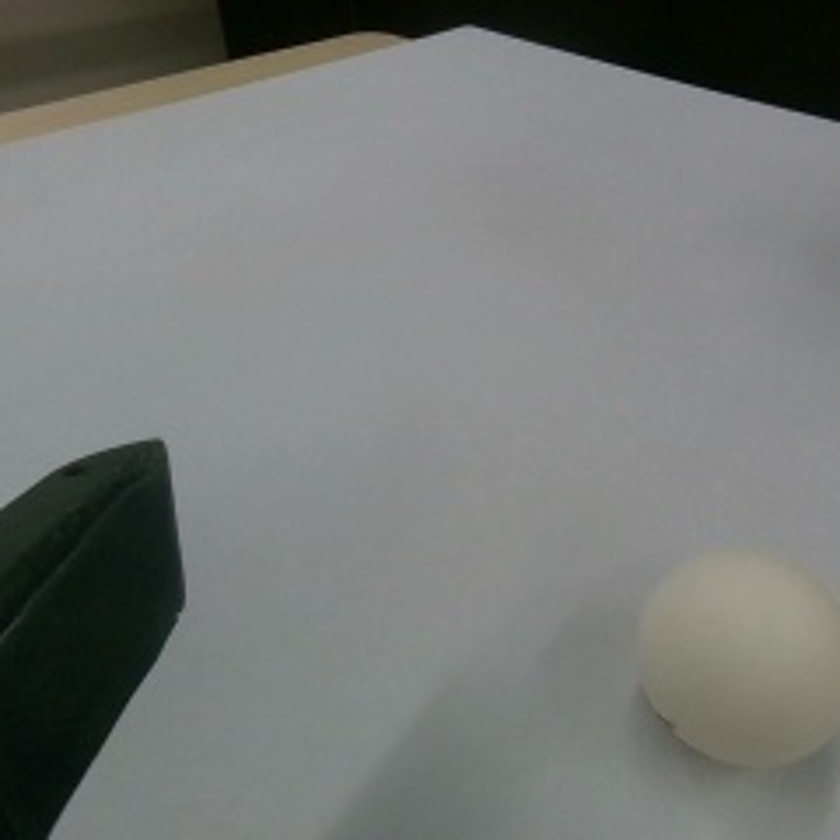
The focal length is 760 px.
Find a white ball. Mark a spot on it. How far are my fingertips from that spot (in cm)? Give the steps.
Where the fingertips would meet: at (523, 471), depth: about 11.4 cm
White ball: at (750, 656), depth: about 13.7 cm
Forward = object depth - fingertip depth = 13.7 - 11.4 = 2.3 cm
Right of the fingertips: about 4.3 cm
Down from the fingertips: about 3.5 cm
Distance = sqrt(forward^2 + right^2 + down^2) = sqrt(2.3^2 + 4.3^2 + 3.5^2) = 6.0 cm
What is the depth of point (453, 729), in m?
0.156
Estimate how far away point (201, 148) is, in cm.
36.9
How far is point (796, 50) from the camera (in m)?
0.739
